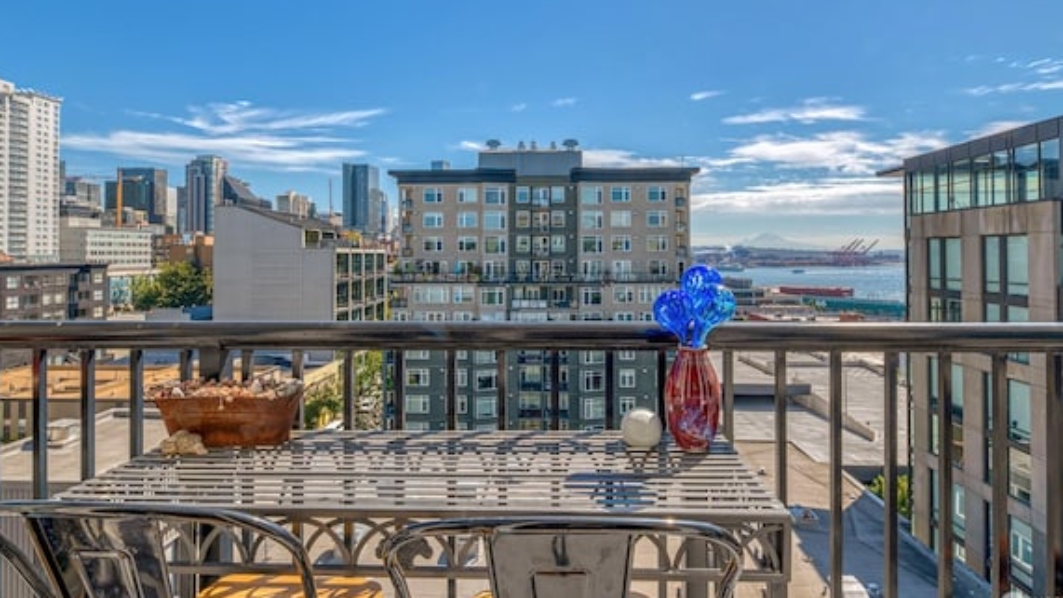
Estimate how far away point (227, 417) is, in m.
1.408
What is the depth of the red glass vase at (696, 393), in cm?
141.0
